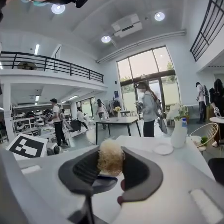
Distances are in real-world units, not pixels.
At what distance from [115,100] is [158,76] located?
2977mm

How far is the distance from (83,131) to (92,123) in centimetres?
211.9

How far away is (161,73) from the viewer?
340.5 cm

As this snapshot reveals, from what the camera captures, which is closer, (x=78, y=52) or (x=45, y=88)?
(x=45, y=88)

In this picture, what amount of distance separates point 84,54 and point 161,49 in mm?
4948

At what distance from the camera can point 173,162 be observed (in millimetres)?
288

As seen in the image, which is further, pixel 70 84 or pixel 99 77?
pixel 99 77

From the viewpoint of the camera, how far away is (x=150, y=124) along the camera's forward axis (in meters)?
1.463

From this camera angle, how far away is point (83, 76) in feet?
12.773

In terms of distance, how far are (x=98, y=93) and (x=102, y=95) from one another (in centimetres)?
42.6

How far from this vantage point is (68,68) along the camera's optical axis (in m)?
3.188

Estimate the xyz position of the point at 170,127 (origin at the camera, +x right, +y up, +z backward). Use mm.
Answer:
(2337, -612, -2435)

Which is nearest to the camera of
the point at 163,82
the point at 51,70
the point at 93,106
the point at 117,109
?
the point at 117,109

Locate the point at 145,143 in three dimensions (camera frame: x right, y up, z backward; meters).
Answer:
(0.279, -0.269, -0.565)

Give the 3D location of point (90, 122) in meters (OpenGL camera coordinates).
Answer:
(-1.906, -0.938, -6.231)

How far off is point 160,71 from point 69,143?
5.789m

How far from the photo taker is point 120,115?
1934 mm

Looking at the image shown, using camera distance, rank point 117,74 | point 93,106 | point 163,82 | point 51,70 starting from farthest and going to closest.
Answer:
point 93,106 > point 117,74 > point 163,82 > point 51,70

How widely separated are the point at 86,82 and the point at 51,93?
2350 millimetres

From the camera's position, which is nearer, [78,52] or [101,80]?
[78,52]

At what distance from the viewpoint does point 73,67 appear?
11.106ft

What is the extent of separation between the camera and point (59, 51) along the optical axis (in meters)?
2.679

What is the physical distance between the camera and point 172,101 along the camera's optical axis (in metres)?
3.362
